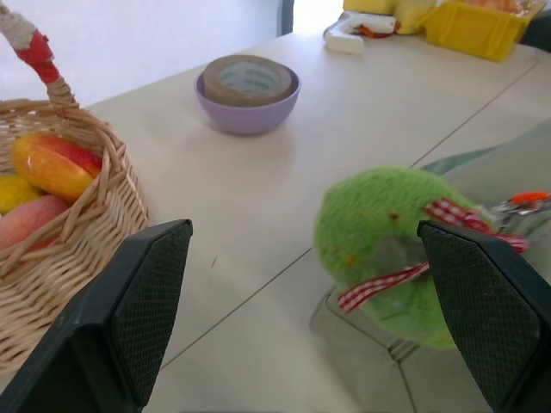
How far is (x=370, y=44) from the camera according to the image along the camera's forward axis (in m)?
0.649

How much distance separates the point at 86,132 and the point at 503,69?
26.21 inches

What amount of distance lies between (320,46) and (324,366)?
0.580 meters

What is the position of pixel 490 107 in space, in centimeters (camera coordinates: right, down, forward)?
(31.7, -14.8, 49.5)

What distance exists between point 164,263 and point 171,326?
16 millimetres

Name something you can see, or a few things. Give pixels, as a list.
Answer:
- green plush keychain [387,250]

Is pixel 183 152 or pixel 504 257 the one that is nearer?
pixel 504 257

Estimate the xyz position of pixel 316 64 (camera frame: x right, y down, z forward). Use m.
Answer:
(0.072, -0.251, 0.589)

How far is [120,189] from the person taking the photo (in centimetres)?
24.6

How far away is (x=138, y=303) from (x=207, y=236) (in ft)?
0.836

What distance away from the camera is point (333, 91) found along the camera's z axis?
0.519 meters

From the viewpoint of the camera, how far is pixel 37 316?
0.218 metres

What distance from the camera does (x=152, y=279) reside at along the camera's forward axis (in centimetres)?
7.3

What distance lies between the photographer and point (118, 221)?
24.4 centimetres

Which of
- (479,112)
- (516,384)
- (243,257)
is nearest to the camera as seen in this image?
(516,384)

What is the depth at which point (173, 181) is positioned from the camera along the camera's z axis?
37.3cm

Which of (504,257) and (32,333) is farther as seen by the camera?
(32,333)

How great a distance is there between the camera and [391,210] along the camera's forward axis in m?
0.121
